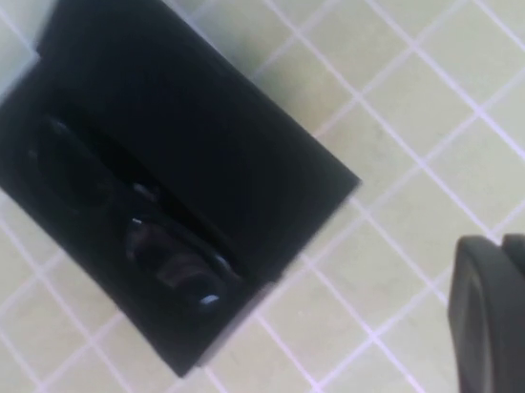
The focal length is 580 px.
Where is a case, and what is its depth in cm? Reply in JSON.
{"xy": [196, 135], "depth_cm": 27.3}
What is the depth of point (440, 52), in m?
0.328
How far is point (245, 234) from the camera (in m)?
0.271
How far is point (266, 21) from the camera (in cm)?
34.3
